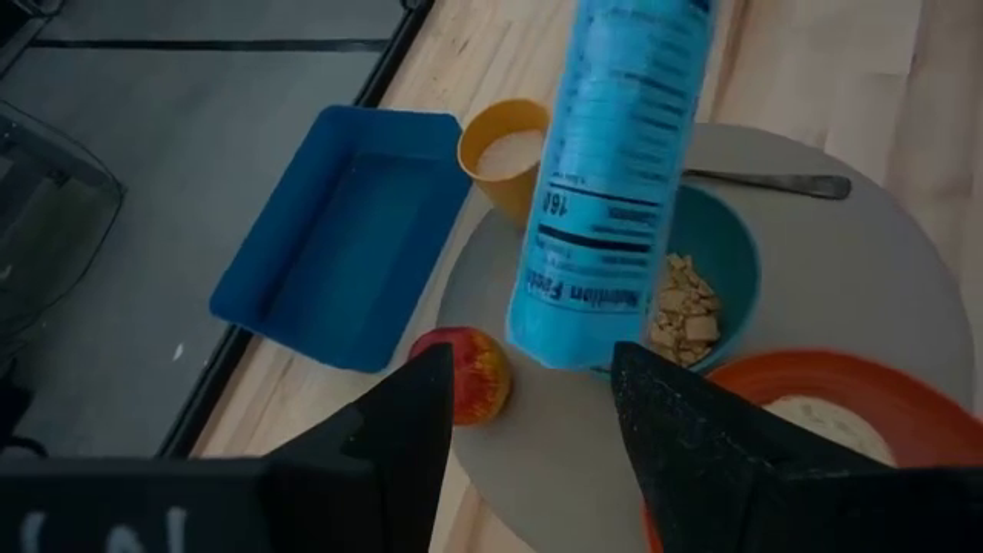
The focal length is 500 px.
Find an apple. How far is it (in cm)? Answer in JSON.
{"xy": [467, 374], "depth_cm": 33.5}
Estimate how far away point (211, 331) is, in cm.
180.2
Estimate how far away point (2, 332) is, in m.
2.224
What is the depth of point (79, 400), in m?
1.880
